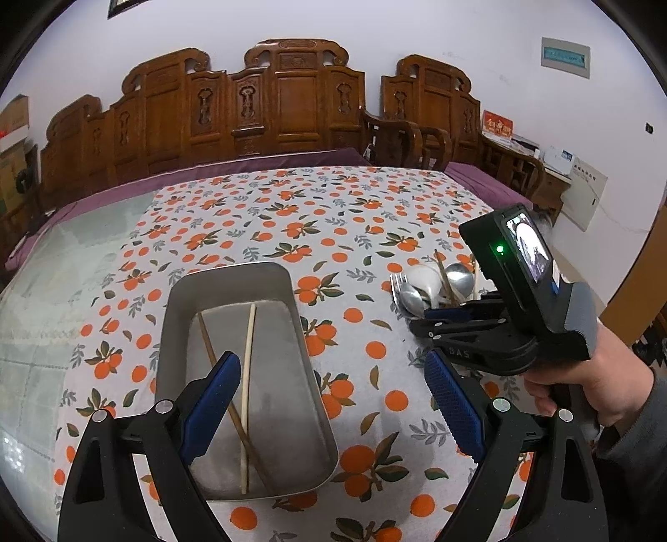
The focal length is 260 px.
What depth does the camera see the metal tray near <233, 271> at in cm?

24.9

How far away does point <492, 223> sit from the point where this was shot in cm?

12.7

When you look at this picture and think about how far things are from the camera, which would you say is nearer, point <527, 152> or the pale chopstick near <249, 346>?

pale chopstick near <249, 346>

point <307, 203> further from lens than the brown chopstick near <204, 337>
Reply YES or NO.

YES.

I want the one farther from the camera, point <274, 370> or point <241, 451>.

point <274, 370>

